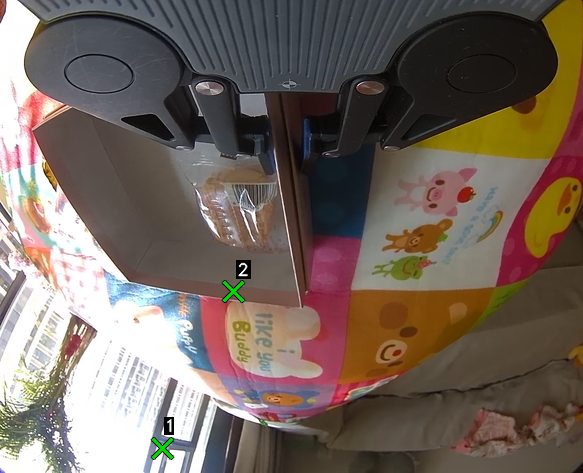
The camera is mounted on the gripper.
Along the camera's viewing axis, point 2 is 23.3cm out.
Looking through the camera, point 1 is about 200.4cm away.
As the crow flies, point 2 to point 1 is 319.6cm.
